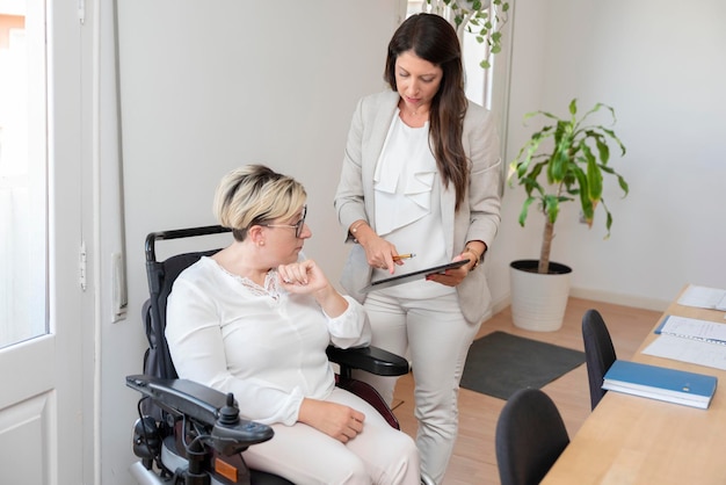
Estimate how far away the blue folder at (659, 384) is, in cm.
181.2
